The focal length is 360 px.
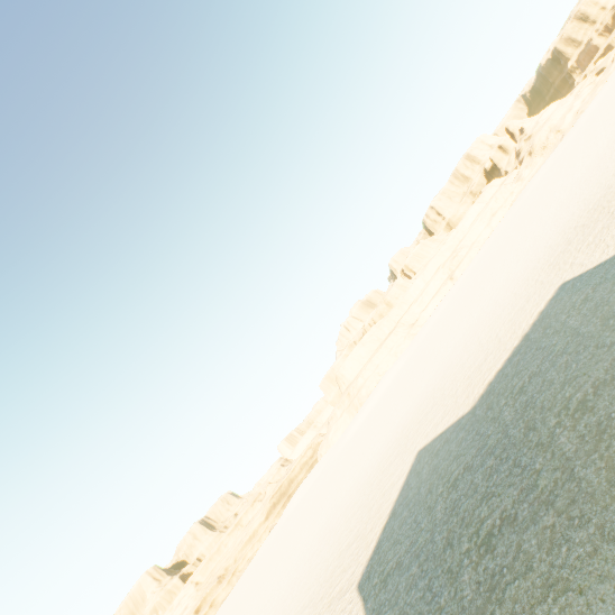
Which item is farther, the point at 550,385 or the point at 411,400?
the point at 411,400

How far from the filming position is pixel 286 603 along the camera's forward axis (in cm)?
2273

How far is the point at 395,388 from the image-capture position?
48436 mm

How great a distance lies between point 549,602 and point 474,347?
17.8 metres

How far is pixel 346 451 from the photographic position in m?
52.6

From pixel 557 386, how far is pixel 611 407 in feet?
8.58

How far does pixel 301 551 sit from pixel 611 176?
34.1m

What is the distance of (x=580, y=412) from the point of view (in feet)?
26.3

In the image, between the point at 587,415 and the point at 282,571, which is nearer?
the point at 587,415

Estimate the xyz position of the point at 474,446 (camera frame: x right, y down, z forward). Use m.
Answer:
(5.73, 4.68, 12.28)

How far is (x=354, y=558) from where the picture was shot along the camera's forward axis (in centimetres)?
1635

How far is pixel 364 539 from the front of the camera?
16827mm

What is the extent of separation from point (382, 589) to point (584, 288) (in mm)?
12078

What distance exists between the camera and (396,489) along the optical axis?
17246 mm

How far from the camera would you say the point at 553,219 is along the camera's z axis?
25959 mm

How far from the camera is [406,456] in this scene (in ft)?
64.4

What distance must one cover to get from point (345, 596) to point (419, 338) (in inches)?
2200

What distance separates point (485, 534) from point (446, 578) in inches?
58.1

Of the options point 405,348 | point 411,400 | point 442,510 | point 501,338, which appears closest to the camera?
point 442,510

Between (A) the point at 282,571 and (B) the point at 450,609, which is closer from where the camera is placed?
(B) the point at 450,609

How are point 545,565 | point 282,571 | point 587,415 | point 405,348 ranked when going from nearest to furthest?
point 545,565, point 587,415, point 282,571, point 405,348

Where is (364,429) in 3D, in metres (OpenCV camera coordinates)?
(8.10, 16.75, 50.60)

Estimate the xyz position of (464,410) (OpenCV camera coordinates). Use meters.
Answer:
(6.96, 4.48, 15.81)
